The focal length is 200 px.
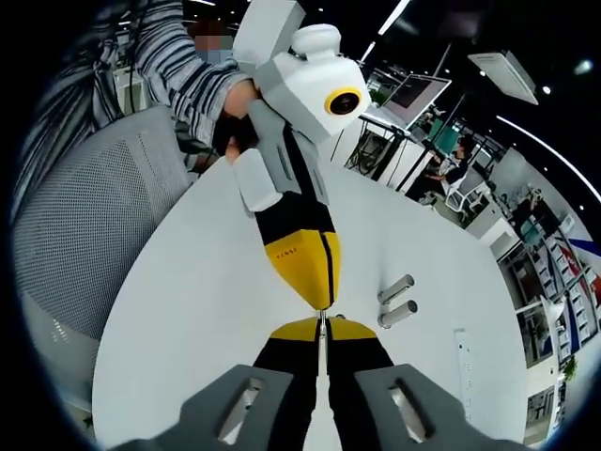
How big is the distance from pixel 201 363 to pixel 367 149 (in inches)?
105.45

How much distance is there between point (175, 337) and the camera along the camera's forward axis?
15.5cm

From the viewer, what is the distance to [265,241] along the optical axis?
105mm

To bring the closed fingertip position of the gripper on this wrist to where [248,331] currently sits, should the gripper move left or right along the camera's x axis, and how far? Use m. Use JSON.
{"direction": "left", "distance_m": 0.077}

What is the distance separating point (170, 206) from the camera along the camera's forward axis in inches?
10.65

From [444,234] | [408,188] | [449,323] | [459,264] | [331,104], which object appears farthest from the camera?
[408,188]

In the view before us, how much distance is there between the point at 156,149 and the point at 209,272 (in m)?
0.21

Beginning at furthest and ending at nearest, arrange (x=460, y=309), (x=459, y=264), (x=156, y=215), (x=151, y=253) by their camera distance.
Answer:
1. (x=459, y=264)
2. (x=460, y=309)
3. (x=156, y=215)
4. (x=151, y=253)

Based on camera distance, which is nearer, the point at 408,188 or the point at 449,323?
the point at 449,323

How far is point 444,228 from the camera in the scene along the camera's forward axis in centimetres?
57.8

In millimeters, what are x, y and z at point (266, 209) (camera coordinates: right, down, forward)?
(-24, -11, 103)

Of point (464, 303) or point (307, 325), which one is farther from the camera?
point (464, 303)

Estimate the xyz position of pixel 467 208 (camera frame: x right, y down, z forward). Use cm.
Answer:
(284.5, -41.2, 283.9)

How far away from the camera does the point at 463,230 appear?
665mm

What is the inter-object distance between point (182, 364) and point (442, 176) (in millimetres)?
2611

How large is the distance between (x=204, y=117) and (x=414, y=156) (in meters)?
2.10

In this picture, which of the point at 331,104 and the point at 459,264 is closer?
the point at 331,104

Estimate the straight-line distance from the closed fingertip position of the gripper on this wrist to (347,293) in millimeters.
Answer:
166

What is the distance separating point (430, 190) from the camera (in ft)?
6.86

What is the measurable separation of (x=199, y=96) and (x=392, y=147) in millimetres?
788

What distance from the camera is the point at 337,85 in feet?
0.34

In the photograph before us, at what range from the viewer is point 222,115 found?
12.5 centimetres

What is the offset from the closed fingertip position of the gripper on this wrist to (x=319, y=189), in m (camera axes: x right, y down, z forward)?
(0.001, -0.093, 0.022)

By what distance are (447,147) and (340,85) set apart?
1808 millimetres

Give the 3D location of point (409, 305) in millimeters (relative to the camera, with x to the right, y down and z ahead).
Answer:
(127, 98, 224)

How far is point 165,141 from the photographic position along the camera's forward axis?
0.781 feet

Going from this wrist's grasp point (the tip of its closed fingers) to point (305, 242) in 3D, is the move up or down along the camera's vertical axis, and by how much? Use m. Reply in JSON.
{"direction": "up", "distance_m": 0.056}
